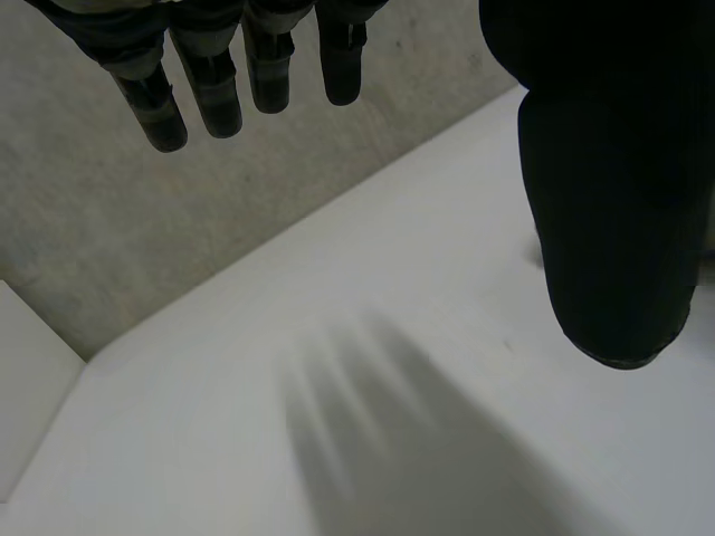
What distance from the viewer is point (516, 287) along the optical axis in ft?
0.913

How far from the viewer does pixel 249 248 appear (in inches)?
27.48

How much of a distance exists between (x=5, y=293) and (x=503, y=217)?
63.6 cm

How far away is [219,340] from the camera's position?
453 millimetres

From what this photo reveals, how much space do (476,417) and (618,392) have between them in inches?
2.43

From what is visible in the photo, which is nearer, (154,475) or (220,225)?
(154,475)

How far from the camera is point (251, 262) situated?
0.642 m

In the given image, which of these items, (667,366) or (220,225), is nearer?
(667,366)

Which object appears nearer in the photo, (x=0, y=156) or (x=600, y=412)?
(x=600, y=412)

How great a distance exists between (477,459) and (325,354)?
15.7cm

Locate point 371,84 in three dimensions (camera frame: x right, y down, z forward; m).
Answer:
(0.020, -0.294, 0.686)

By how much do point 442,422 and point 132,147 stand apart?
1.927 feet

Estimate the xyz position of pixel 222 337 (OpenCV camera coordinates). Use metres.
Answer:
(-0.141, 0.069, 0.456)

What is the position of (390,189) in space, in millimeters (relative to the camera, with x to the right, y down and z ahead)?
(44, -113, 600)

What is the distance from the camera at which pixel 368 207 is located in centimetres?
58.7

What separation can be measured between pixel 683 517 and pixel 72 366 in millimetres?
700

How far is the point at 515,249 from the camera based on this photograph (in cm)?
31.8

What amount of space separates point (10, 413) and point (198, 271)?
0.295m

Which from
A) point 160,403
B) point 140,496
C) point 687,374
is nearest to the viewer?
point 687,374

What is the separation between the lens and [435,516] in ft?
0.581

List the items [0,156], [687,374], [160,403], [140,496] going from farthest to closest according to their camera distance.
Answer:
[0,156]
[160,403]
[140,496]
[687,374]

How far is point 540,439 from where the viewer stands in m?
0.184

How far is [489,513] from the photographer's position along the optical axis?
168 millimetres
